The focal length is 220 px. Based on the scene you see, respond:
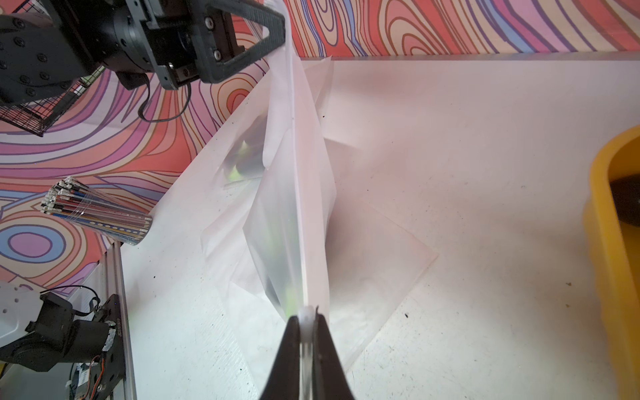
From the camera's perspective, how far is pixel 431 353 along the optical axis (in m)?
0.206

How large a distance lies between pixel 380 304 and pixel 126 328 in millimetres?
494

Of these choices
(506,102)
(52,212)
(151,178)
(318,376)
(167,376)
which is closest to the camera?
(318,376)

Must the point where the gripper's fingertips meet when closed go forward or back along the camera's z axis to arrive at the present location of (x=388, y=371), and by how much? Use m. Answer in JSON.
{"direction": "forward", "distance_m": 0.120}

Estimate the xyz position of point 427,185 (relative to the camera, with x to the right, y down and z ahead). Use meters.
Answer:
(0.151, -0.017, 0.284)

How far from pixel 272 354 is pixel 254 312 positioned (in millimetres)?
59

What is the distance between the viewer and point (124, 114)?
577 mm

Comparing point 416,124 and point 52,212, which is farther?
point 52,212

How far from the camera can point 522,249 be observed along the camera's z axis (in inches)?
8.28

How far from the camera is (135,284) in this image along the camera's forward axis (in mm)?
495

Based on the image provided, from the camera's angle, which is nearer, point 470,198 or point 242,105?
point 470,198

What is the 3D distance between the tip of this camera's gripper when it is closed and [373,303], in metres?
0.179

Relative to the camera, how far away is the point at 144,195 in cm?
66.1

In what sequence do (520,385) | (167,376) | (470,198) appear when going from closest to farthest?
(520,385), (470,198), (167,376)

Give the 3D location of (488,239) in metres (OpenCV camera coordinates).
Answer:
(0.182, 0.038, 0.226)

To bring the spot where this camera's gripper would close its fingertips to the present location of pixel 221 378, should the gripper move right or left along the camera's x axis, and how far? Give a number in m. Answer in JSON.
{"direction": "left", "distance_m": 0.114}

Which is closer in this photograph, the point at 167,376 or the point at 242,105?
the point at 167,376

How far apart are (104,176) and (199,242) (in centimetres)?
37.2

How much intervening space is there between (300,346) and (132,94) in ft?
2.394

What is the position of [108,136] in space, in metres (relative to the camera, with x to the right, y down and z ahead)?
(-0.512, -0.149, 0.572)

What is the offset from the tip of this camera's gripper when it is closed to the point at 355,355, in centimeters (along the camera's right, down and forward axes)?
(4.8, 10.1, 13.9)

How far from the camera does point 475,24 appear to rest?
0.346m

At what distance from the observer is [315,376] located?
0.068 m

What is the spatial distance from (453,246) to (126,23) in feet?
1.228

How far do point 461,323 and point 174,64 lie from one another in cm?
33.7

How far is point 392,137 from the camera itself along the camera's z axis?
0.347m

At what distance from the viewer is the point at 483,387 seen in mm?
181
